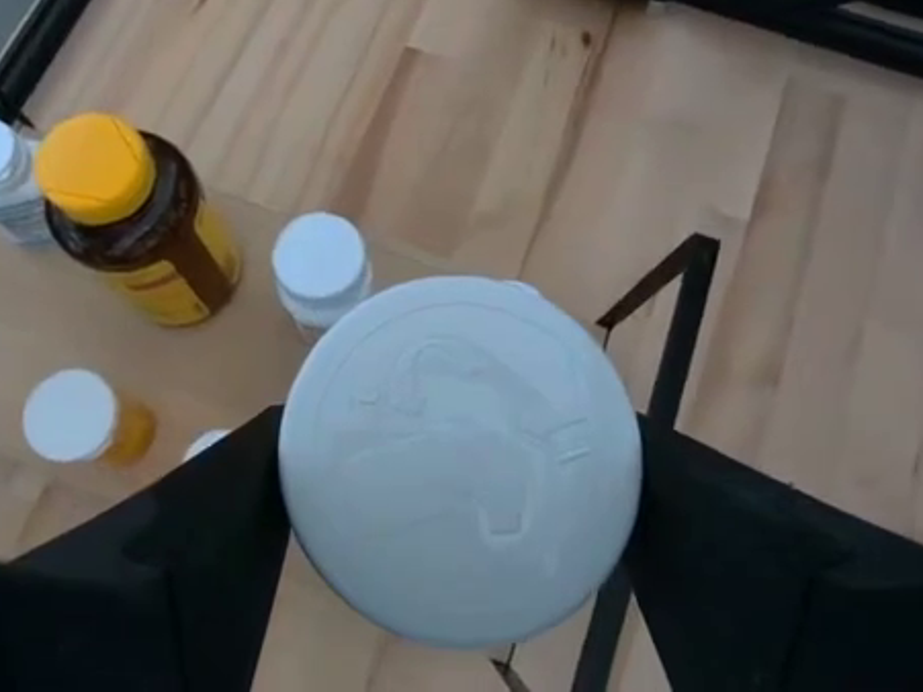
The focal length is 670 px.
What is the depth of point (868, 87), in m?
0.496
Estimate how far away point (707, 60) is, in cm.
50.2
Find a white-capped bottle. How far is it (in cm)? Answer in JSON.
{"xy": [320, 252], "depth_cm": 30.9}
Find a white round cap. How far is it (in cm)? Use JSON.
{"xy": [461, 447], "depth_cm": 8.7}
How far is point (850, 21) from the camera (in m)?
0.493
